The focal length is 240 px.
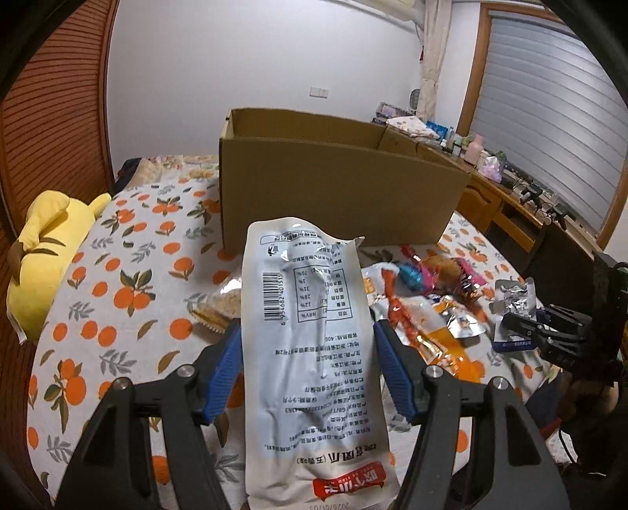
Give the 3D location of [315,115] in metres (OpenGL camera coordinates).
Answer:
(0.005, 0.258, -0.374)

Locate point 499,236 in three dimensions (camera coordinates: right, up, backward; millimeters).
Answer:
(1154, 146, -1154)

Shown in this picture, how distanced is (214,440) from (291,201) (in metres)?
0.206

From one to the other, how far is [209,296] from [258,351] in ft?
0.386

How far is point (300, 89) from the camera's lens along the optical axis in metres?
1.698

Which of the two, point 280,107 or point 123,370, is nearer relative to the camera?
point 123,370

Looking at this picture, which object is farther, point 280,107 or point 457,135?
point 280,107

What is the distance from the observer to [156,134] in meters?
1.516

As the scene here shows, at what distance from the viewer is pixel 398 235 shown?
0.300 metres

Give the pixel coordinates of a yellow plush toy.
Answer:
[51, 251]

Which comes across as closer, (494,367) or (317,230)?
(317,230)

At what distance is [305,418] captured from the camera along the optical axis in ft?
0.286

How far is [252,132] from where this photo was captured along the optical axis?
363 millimetres

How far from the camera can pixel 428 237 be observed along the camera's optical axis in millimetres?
323

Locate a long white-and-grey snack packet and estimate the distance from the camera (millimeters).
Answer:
(309, 353), 103 millimeters

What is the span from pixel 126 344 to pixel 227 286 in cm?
10.4

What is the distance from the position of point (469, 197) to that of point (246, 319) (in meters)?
1.572

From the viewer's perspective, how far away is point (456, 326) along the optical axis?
0.651 feet

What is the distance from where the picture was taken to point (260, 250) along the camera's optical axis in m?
0.130
